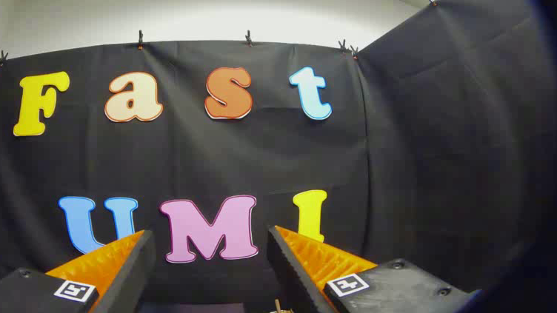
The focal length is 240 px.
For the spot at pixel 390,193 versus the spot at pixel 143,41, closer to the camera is the spot at pixel 143,41.
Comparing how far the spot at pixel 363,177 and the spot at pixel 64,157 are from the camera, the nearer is the spot at pixel 64,157.
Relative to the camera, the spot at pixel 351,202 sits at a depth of 1.054 m.
